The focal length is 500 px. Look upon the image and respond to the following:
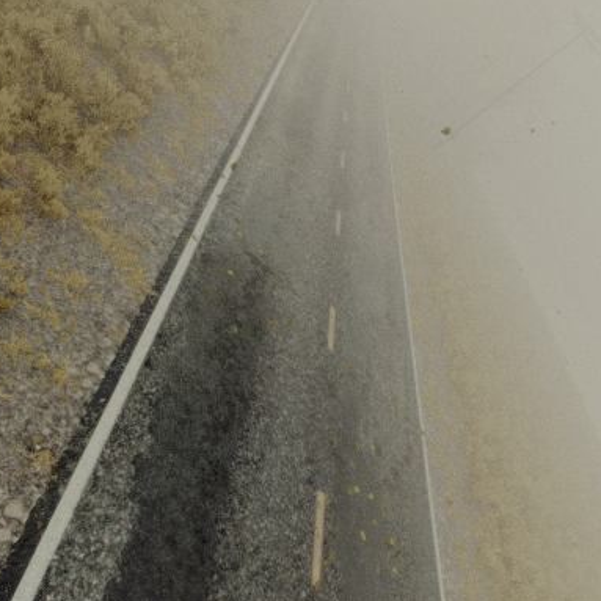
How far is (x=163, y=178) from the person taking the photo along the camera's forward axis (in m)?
10.1

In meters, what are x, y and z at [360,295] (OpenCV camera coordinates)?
(1.62, -0.08, 13.62)

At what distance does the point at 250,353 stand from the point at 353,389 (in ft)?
9.76

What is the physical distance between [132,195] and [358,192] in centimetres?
1114

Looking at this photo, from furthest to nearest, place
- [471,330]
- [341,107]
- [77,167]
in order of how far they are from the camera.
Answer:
[341,107]
[471,330]
[77,167]

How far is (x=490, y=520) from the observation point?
41.6 feet

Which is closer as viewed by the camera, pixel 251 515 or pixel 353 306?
pixel 251 515

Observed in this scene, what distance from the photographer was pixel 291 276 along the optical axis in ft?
36.9

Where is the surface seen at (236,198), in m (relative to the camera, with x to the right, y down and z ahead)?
(-1.43, -2.24, 11.49)

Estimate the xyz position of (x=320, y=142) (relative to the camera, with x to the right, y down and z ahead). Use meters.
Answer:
(0.74, -5.56, 18.44)

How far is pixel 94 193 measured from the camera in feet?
27.1

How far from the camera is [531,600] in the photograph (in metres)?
10.5

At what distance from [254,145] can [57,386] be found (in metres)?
9.72

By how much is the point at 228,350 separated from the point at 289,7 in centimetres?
2571

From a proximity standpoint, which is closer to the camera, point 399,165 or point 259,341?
point 259,341

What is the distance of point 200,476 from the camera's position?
6.42 metres

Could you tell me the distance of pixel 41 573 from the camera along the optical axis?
14.9 feet

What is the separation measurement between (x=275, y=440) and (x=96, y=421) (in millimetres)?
2930

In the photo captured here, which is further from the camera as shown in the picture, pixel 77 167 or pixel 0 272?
pixel 77 167

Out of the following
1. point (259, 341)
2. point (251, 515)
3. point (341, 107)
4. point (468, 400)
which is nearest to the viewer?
point (251, 515)

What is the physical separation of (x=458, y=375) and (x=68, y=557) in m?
13.8

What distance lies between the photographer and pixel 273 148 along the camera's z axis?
14812 mm
